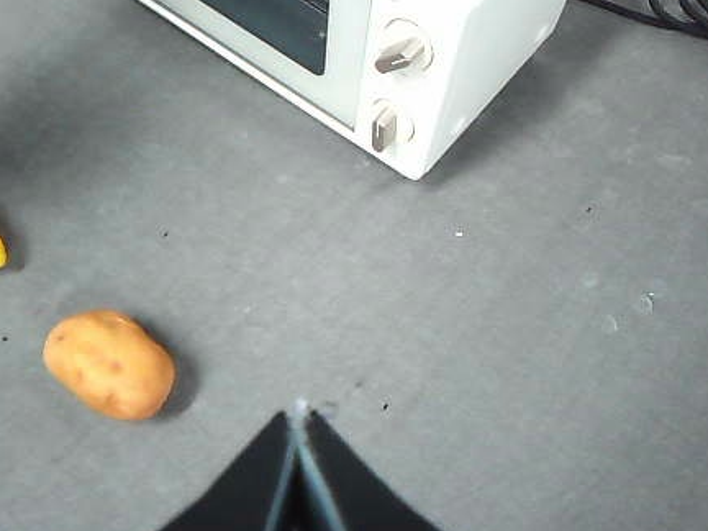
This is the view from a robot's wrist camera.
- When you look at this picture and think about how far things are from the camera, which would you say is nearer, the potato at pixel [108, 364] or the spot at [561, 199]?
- The potato at pixel [108, 364]
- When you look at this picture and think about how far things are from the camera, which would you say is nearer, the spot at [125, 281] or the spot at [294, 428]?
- The spot at [294, 428]
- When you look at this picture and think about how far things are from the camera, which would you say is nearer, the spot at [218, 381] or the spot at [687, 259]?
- The spot at [218, 381]
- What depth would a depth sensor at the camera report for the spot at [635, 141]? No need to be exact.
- 0.66 m
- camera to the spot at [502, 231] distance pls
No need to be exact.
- 0.60 m
